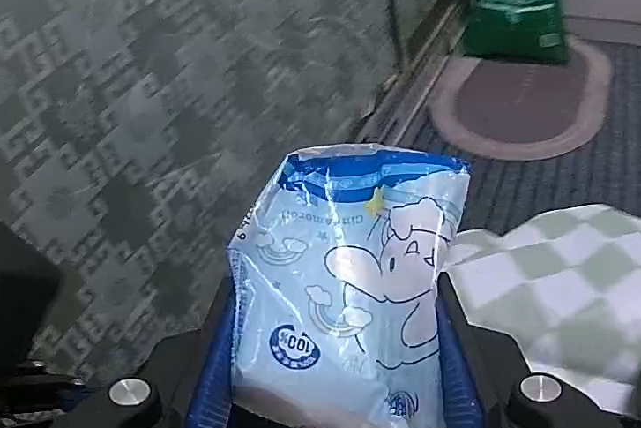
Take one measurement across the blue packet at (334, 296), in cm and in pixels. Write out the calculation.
Actual span ≈ 4.4 cm
Endpoints: (235, 288), (434, 305)
Apparent span = √((434 − 235)² + (305 − 288)²) = 200 px
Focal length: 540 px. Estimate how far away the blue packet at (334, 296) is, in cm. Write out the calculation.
Distance = focal length × actual span / apparent span = 540 × 4.4 / 200 = 11.9 cm
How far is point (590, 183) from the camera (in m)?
0.90
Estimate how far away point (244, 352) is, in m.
0.11
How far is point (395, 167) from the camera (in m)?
0.13
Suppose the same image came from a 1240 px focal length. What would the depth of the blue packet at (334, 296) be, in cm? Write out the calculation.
Distance = focal length × actual span / apparent span = 1240 × 4.4 / 200 = 27.3 cm
